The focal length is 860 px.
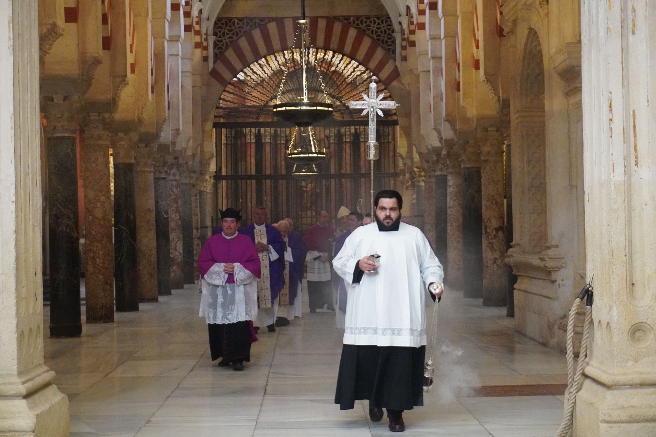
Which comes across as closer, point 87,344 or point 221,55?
point 87,344

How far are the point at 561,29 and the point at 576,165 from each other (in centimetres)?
124

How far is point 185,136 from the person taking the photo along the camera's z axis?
1652 cm

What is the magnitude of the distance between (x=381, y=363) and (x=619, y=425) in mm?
1356

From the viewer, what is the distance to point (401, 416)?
4891 mm

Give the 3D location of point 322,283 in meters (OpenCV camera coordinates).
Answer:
(-0.08, 0.93, 12.19)

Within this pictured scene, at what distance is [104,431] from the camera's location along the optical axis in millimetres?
4895

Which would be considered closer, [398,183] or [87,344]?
[87,344]

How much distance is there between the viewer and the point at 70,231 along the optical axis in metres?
9.37

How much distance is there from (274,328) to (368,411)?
458 cm

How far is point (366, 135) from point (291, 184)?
2.42 meters

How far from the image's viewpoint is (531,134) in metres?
8.98

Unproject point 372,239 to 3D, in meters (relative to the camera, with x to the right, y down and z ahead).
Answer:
(0.27, 0.13, 5.15)

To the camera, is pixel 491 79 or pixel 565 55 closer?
pixel 565 55

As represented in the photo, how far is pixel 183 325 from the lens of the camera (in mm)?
10398

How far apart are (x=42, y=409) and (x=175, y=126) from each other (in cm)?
1149

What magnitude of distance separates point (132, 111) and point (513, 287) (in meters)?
5.49

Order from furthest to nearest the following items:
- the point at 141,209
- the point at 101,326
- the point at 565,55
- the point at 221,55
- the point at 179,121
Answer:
the point at 221,55, the point at 179,121, the point at 141,209, the point at 101,326, the point at 565,55

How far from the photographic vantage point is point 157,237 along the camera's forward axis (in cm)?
1478

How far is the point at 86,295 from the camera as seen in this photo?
35.0 feet

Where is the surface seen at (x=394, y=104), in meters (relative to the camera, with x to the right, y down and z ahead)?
(0.63, -1.08, 8.13)

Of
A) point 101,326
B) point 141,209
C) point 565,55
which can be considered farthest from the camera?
point 141,209

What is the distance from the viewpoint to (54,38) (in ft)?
26.4
